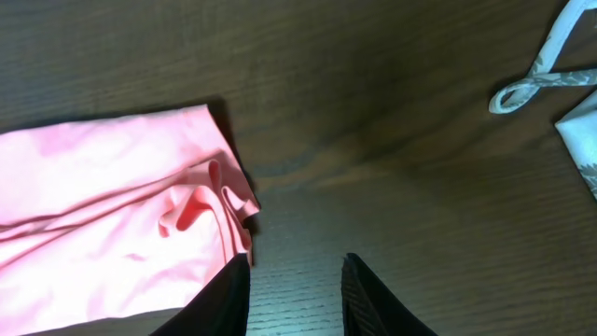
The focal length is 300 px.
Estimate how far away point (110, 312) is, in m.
0.23
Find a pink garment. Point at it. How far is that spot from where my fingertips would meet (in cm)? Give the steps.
Where the fingertips would meet: pixel (295, 277), depth ≈ 9.5 cm
Pink garment: pixel (127, 199), depth ≈ 22.1 cm
Ahead = object depth - fingertip depth = 22.1 - 9.5 = 12.6 cm
Right of the fingertips ≈ -12.4 cm
Down from the fingertips ≈ -1.1 cm
Total distance = √(ahead² + right² + down²) = √(12.6² + (-12.4)² + (-1.1)²) = 17.7 cm
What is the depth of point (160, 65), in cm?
24.5
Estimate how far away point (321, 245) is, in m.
0.21
